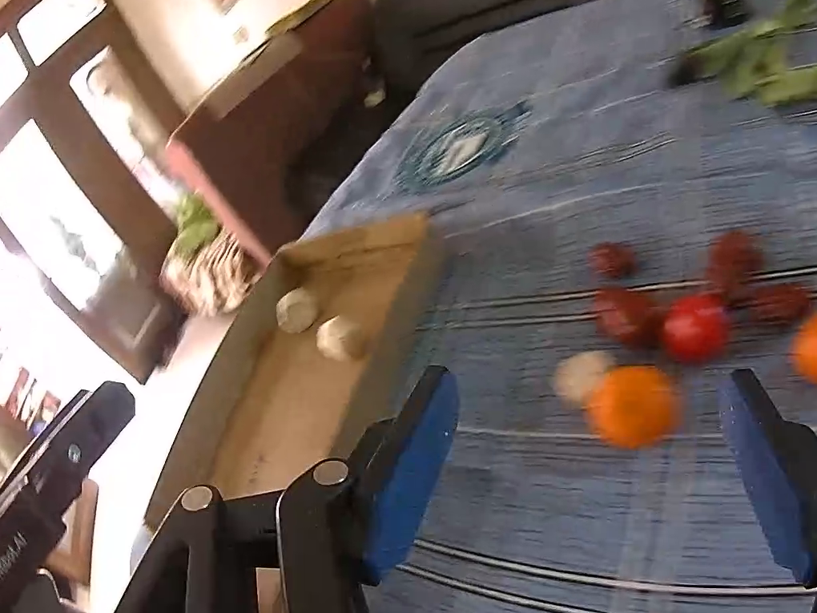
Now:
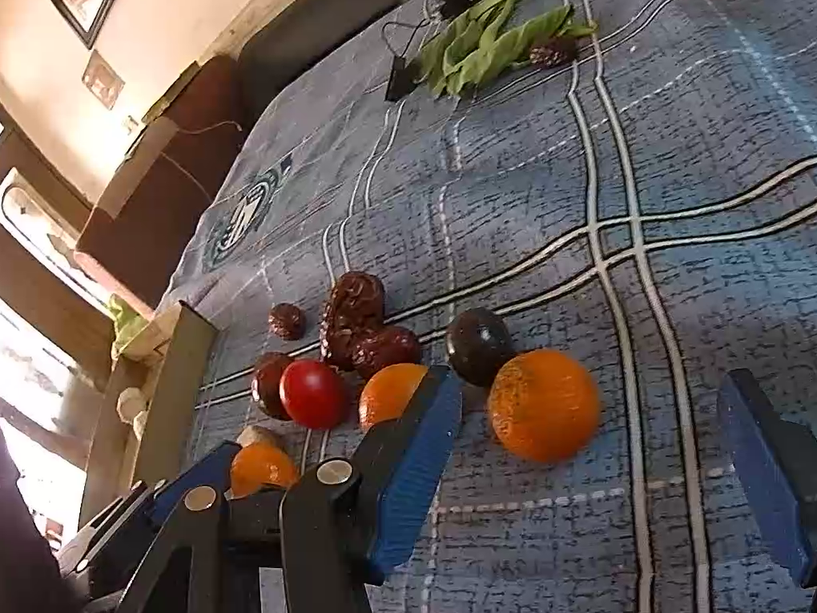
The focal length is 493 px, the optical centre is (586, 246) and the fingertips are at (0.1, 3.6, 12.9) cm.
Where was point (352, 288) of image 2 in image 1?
[743, 245]
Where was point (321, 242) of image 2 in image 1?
[658, 196]
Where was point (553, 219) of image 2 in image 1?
out of view
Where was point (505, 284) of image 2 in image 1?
out of view
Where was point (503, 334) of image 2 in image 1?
out of view
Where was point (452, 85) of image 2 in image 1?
[761, 94]
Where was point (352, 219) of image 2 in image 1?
[695, 184]
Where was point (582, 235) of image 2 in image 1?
out of view
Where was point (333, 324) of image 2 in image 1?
[722, 273]
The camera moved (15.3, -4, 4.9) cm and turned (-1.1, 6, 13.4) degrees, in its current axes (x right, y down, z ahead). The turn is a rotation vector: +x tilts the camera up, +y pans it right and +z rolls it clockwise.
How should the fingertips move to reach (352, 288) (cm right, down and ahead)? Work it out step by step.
Match in image 1: (743, 245)
Lens distortion: too large to triangulate
Depth ~ 19.6 cm
Right of the camera ~ -10.2 cm
Down from the camera ~ 1.8 cm
From the fingertips = (right, down, depth) - fingertips = (-10.2, 1.8, 19.6) - (0.1, 3.6, 12.9) = (-10.3, -1.8, 6.7) cm
Is that point where the fingertips would close? no
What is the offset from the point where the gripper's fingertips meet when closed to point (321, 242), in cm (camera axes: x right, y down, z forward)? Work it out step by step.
Match in image 1: (658, 196)
Lens distortion: too large to triangulate
Depth ~ 24.5 cm
Right of the camera ~ -14.7 cm
Down from the camera ~ -0.2 cm
From the fingertips = (right, down, depth) - fingertips = (-14.7, -0.2, 24.5) - (0.1, 3.6, 12.9) = (-14.8, -3.8, 11.6) cm
Is that point where the fingertips would close? no
